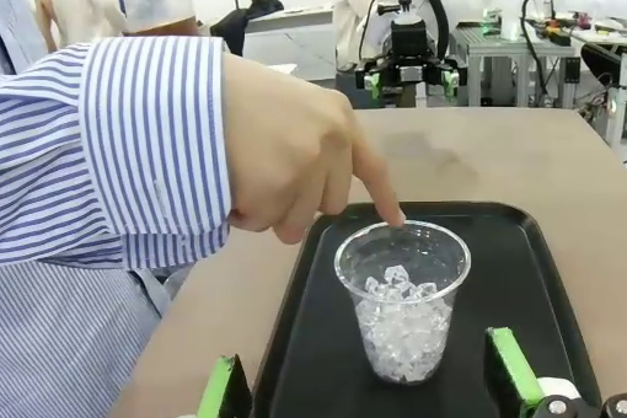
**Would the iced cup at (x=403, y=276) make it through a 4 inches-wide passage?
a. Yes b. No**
a

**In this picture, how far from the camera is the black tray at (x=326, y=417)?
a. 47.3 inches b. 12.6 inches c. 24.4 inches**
b

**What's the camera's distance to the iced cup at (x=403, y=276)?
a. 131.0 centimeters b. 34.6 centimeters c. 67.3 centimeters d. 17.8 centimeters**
b

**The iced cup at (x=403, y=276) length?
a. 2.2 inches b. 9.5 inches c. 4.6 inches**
c

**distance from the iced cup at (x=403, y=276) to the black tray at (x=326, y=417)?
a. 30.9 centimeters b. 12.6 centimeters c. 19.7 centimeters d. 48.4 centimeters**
b

